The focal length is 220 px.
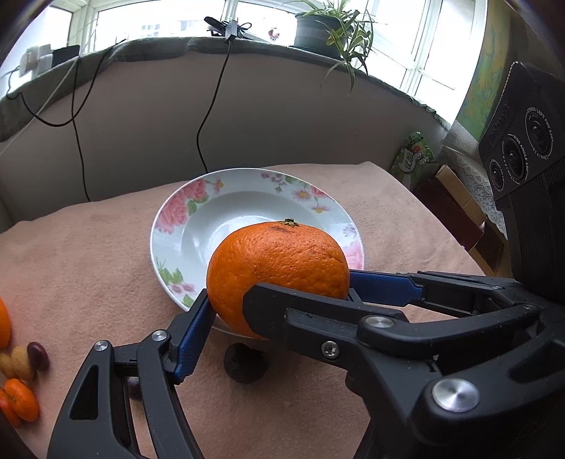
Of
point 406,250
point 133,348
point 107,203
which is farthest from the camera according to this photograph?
point 406,250

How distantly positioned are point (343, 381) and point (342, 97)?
1.745ft

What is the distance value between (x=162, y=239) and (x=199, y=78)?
0.934ft

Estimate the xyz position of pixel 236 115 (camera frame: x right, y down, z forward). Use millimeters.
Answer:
(-76, -218, 348)

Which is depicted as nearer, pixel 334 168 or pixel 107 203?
pixel 107 203

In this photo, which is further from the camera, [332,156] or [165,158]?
[332,156]

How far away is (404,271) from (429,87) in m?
2.057

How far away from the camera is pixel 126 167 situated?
301mm

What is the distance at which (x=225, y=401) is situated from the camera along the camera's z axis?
0.105m

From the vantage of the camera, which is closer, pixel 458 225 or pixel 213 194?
pixel 213 194

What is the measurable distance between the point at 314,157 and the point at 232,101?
26.5 centimetres

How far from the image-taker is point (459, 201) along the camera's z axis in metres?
0.551

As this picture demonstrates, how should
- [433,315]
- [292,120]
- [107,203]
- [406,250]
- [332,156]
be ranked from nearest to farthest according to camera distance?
[433,315] < [107,203] < [406,250] < [292,120] < [332,156]

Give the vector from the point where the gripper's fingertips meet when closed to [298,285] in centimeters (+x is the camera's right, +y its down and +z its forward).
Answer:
(0.8, -1.6, -5.2)

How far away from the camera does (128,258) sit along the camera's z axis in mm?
160

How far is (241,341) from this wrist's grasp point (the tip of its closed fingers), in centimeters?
4.8

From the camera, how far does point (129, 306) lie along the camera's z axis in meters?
0.133

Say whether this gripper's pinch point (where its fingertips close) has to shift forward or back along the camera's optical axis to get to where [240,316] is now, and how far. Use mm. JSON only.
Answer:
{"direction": "back", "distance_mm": 49}

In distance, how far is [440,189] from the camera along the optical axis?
0.599 m

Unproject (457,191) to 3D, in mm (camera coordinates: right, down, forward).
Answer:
(619, -150, 547)

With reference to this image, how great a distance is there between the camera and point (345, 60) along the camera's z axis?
27.5 cm

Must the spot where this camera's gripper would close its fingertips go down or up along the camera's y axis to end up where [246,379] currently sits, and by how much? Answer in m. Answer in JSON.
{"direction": "down", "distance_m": 0.054}

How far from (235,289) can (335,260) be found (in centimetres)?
4.3

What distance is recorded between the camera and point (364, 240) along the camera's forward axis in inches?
9.36

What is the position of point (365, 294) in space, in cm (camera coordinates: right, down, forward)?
(5.0, 3.5, 11.4)

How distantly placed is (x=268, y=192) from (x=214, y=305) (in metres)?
0.161

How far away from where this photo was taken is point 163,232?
0.509ft
